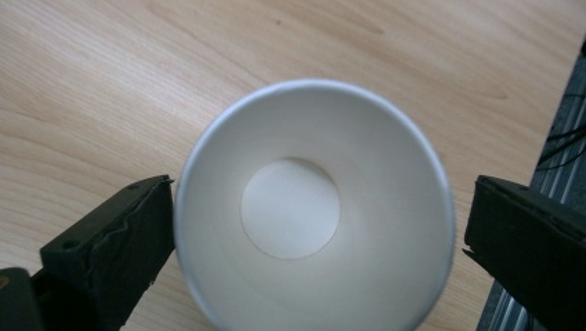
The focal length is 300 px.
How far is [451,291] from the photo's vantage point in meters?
0.187

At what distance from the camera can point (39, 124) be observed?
6.73 inches

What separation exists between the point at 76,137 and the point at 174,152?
5.6 centimetres

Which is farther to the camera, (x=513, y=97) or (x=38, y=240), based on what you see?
(x=513, y=97)

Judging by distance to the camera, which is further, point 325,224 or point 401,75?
point 401,75

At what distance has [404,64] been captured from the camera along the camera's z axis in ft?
0.644

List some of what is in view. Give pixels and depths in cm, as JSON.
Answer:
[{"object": "cup", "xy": [314, 210], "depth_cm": 14.8}]

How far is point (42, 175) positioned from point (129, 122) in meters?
0.056

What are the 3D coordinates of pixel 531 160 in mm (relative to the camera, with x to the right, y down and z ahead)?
(161, -4, 200)

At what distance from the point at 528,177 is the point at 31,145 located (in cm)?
30.8

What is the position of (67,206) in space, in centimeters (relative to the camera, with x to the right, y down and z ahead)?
(-12.8, 2.3, 16.9)

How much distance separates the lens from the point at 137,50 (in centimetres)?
18.0

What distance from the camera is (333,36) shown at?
0.193 metres

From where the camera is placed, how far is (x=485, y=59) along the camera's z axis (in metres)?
0.203

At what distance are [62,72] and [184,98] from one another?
0.072 metres

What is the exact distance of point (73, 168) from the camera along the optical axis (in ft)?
0.561

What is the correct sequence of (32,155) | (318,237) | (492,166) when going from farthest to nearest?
(492,166) → (32,155) → (318,237)

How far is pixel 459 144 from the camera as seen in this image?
0.641ft
